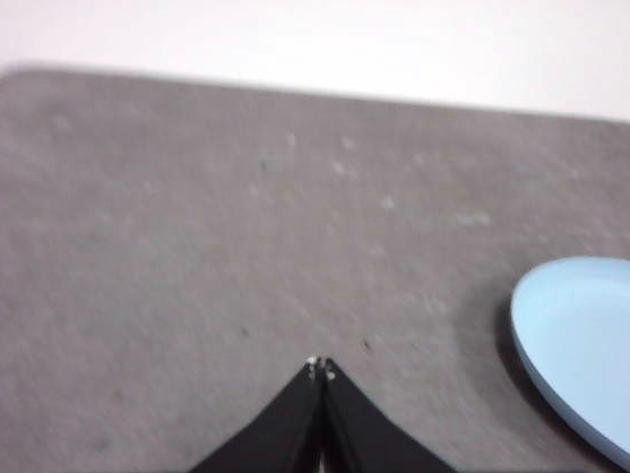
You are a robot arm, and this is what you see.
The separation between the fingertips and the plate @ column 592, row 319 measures 29.0 cm.
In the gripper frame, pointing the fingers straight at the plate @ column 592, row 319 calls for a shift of 18.6 cm to the right and 8.3 cm down.
